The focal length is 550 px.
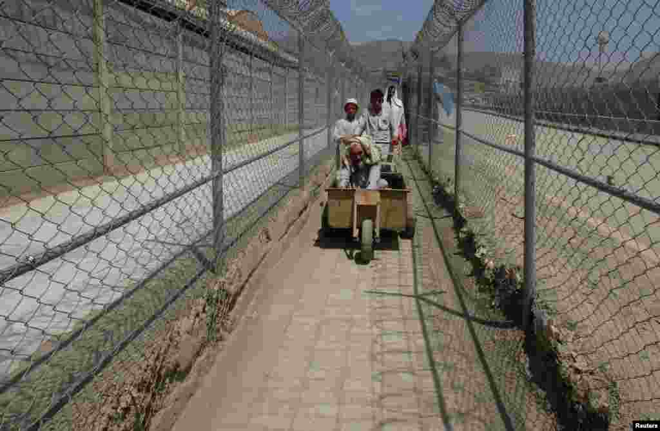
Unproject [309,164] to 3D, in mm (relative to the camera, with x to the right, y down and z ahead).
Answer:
(-368, -888, 9609)

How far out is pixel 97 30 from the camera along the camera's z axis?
5113 mm

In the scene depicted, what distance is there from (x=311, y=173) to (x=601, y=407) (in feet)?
23.8

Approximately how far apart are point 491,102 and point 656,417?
4228mm

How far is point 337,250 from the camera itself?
648 centimetres

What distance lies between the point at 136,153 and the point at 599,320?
6.41 metres

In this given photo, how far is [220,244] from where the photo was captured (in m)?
4.05

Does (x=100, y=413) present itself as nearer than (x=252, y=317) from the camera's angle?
Yes

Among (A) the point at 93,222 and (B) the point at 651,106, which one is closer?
(B) the point at 651,106

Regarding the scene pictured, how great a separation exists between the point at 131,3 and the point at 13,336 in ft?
6.52

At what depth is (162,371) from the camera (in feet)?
9.12

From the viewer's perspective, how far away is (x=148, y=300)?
3.22 meters

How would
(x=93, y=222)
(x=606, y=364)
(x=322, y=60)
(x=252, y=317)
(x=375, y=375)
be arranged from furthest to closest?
(x=322, y=60) > (x=93, y=222) > (x=252, y=317) > (x=375, y=375) > (x=606, y=364)

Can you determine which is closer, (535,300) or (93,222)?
(535,300)

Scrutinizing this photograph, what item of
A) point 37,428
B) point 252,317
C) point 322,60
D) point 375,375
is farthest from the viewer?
point 322,60

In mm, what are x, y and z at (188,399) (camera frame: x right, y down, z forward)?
(-805, 1044, 3117)

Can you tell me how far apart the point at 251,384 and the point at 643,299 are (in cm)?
312

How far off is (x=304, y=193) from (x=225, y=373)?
15.1 ft

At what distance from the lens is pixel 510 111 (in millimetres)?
5043

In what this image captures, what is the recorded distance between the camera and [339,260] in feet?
19.9

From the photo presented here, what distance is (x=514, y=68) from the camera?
188 inches

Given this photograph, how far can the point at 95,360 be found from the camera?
8.22ft

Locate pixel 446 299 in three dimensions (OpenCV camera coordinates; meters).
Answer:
(1.02, 0.74, 4.80)
